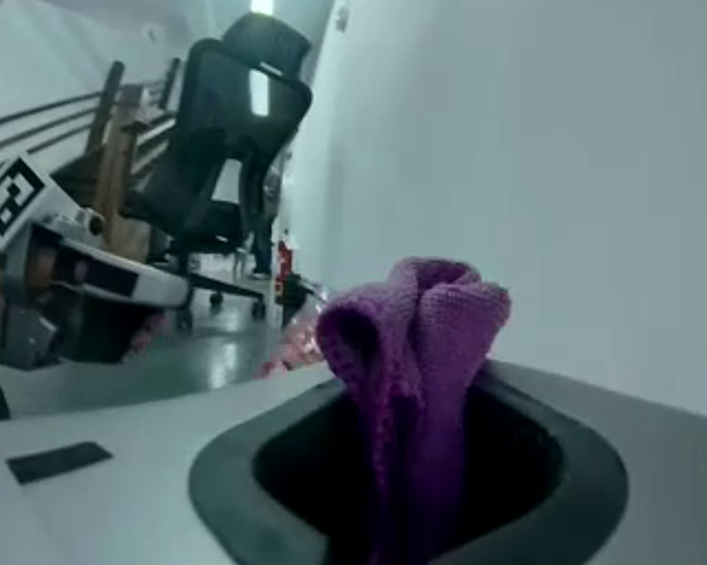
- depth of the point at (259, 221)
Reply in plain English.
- Close to 131.9 centimeters.
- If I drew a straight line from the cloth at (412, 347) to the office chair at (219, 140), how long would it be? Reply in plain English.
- I get 120.5 centimeters.
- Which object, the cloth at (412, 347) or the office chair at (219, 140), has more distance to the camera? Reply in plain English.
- It's the office chair.
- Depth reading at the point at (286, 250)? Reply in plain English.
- The depth is 267.1 centimeters.
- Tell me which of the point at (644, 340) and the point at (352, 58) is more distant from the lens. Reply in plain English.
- The point at (352, 58) is more distant.
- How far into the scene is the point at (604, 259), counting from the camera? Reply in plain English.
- Roughly 14.8 centimeters.
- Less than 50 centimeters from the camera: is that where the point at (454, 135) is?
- Yes.
